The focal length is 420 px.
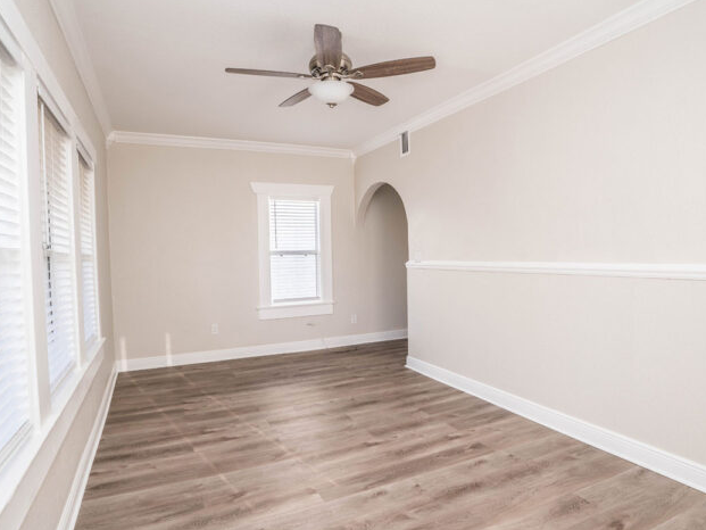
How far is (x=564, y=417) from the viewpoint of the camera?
2.89m

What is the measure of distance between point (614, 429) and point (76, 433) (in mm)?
3062

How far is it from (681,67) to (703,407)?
1.77 meters

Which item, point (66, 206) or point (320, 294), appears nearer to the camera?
point (66, 206)

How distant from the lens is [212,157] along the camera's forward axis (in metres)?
4.83

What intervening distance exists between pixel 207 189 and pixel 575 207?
3.76 meters

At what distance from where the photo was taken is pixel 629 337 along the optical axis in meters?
2.53

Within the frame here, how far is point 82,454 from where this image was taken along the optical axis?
227 centimetres

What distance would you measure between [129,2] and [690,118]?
9.82 ft

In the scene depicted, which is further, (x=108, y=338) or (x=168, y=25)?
(x=108, y=338)

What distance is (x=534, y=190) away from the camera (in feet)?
10.1

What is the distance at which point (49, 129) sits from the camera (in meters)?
2.01

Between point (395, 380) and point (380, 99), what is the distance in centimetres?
255

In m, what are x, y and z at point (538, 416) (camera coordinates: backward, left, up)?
(-3.08, -1.33, -1.10)

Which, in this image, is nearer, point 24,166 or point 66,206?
point 24,166

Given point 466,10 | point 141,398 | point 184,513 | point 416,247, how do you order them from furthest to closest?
point 416,247
point 141,398
point 466,10
point 184,513

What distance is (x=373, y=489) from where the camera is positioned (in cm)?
221

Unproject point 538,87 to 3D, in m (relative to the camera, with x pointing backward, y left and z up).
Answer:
(-3.04, -1.31, 1.26)

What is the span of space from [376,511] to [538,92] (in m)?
2.88

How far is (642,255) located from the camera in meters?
2.47

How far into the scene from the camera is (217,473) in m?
2.38

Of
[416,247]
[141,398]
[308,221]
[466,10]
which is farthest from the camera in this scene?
[308,221]

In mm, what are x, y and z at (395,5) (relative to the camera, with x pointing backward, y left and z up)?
(-2312, -225, 1417)
